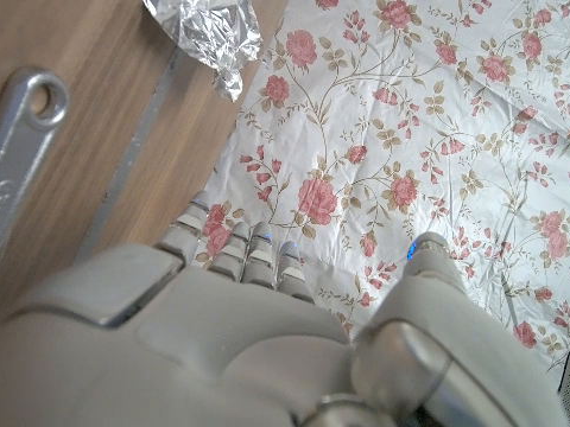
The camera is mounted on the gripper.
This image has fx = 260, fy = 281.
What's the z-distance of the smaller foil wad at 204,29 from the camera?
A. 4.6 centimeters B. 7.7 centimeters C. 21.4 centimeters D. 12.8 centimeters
C.
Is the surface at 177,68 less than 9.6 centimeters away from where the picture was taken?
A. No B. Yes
A.
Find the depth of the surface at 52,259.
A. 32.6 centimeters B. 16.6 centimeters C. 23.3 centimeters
B.
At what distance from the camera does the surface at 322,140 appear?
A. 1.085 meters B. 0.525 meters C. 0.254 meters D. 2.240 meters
B.
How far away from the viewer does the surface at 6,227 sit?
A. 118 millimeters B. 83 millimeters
A.
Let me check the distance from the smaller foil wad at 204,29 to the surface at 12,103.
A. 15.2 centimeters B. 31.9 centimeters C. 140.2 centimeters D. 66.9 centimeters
A.
